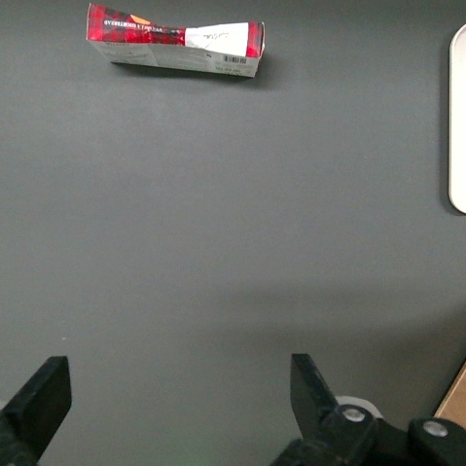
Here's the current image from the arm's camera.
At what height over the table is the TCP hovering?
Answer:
41.0 centimeters
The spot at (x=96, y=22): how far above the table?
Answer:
11.7 centimeters
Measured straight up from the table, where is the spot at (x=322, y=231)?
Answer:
0.0 centimeters
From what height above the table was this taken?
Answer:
56.3 centimeters
